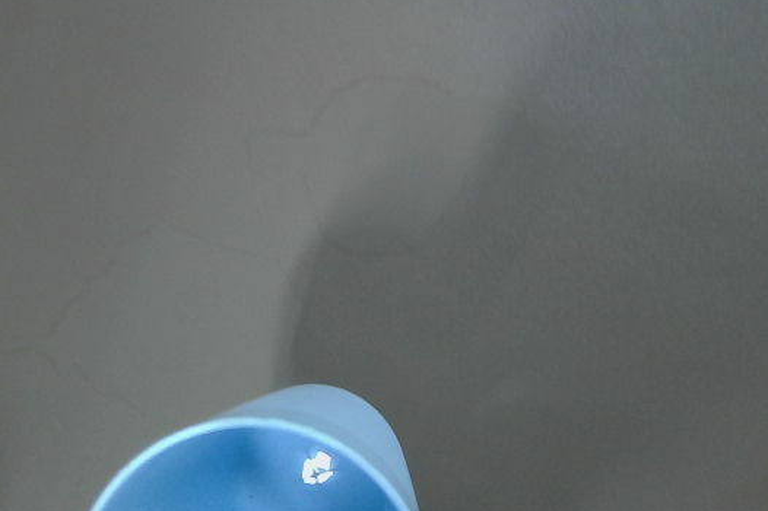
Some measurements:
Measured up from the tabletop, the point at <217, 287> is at 0 mm.
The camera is 254 mm above the tabletop.
